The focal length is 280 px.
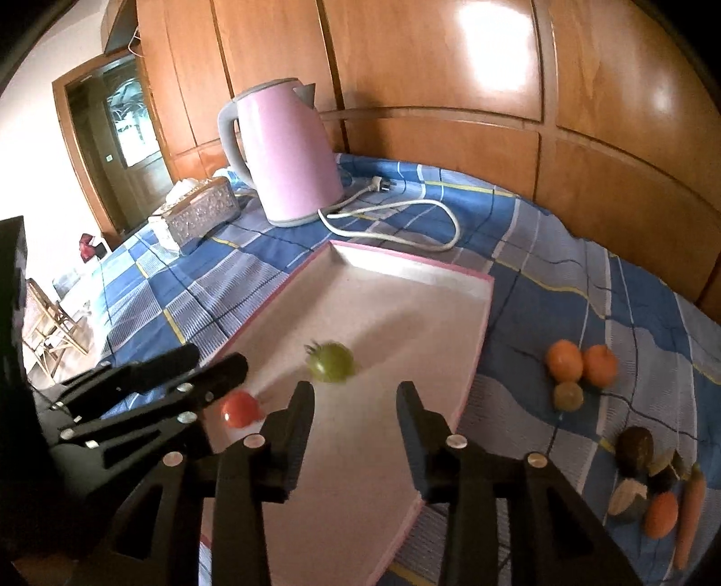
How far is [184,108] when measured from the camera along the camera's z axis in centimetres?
75.1

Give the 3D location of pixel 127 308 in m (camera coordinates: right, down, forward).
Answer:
(-0.386, 0.016, 0.343)

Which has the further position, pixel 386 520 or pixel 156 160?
pixel 156 160

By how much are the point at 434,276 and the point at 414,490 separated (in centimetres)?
20.0

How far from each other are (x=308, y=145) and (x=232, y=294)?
0.24 metres

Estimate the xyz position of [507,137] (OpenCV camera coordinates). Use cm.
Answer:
(22.7, -24.5, 34.0)

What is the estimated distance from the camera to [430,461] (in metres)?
0.07

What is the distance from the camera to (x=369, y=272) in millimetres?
313

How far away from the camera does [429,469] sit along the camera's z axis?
0.218 ft

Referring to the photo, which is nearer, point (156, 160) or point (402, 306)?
point (402, 306)

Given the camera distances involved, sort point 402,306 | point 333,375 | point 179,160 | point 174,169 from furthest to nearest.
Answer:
point 174,169, point 179,160, point 402,306, point 333,375

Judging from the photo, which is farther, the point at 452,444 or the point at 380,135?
the point at 380,135

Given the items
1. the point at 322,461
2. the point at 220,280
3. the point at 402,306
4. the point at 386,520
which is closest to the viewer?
the point at 386,520

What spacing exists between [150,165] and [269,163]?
154.38 inches

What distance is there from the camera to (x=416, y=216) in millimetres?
408

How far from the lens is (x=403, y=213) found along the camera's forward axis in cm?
42.1

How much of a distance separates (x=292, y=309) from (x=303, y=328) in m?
0.03

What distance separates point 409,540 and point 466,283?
0.739ft

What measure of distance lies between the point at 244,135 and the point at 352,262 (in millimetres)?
280

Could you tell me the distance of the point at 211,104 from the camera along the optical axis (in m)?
0.67

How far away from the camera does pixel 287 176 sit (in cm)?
39.2

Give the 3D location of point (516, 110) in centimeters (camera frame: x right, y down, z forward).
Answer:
(23.2, -27.7, 30.0)

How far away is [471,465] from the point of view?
0.205 ft
